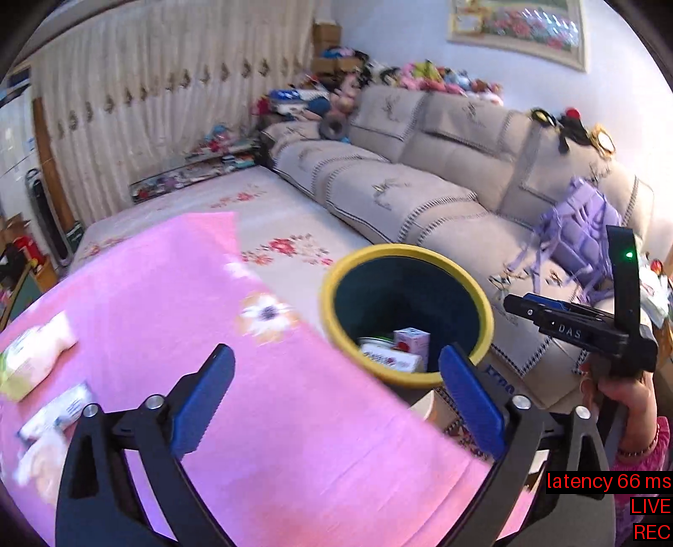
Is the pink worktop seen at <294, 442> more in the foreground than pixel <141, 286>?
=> Yep.
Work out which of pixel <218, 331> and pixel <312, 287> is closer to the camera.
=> Pixel <218, 331>.
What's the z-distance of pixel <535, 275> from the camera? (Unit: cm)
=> Approximately 66.9 centimetres.
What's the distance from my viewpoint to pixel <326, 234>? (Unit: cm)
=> Approximately 133.5 centimetres.
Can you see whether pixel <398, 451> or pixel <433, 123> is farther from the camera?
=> Pixel <433, 123>.
